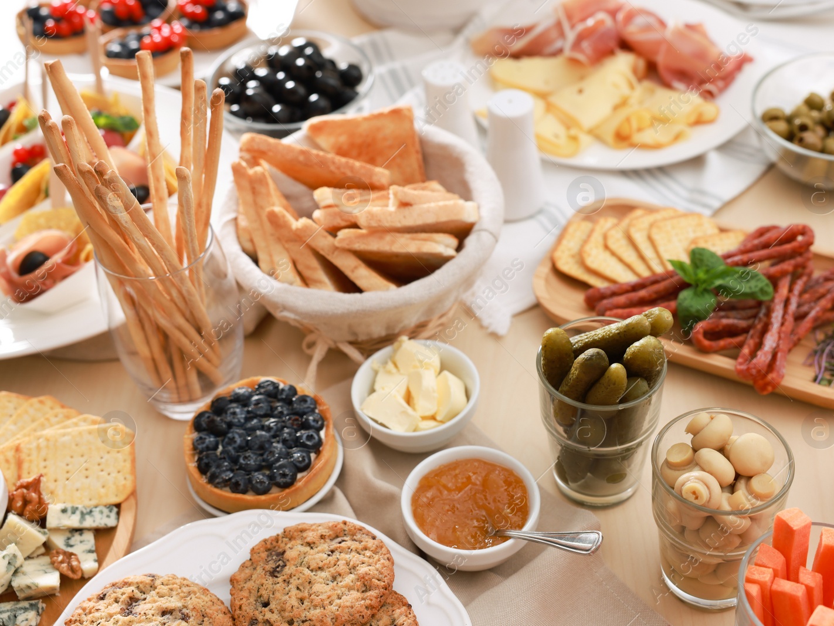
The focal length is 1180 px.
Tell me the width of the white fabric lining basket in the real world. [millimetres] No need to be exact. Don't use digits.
one hundred ninety-four millimetres
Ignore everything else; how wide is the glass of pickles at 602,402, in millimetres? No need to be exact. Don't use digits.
seventy-two millimetres
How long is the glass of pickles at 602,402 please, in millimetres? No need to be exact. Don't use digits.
one hundred thirteen millimetres
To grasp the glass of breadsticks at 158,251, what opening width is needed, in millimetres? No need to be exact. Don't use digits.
seventy-eight millimetres
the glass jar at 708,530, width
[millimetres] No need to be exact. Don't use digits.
sixty-eight millimetres
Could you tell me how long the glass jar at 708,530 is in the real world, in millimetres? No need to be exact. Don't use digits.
one hundred sixteen millimetres
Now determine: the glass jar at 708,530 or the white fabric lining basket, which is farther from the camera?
the white fabric lining basket
